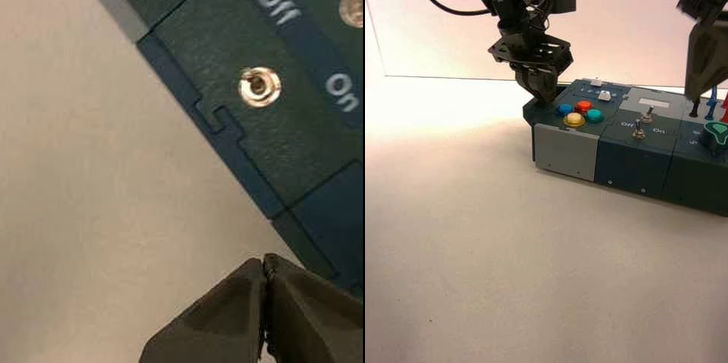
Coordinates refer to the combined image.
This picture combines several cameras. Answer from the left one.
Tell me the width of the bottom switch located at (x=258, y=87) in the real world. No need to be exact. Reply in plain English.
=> About 2 centimetres, judging by the image.
